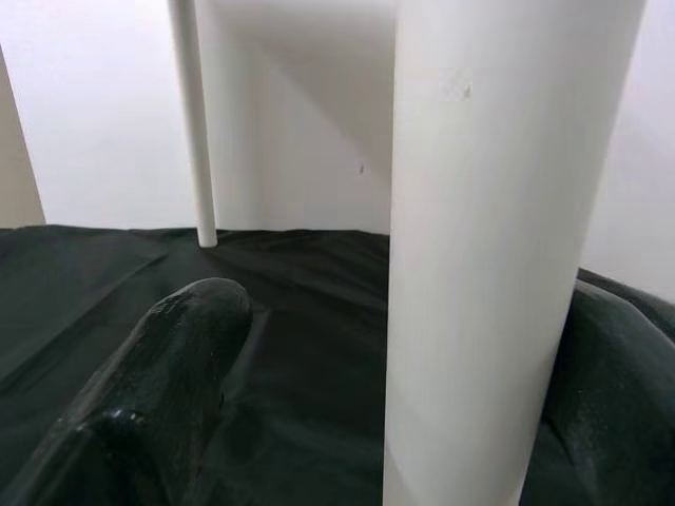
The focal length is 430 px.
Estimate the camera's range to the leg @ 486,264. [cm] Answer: Approx. 6.5cm
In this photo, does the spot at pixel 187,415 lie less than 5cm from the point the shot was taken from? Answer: No
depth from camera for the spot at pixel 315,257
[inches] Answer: Approx. 21.8in
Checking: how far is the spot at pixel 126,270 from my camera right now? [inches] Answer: Approx. 19.4in
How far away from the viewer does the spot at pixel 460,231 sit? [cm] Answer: Approx. 6.5cm
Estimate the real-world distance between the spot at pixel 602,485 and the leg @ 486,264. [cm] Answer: Approx. 3.6cm
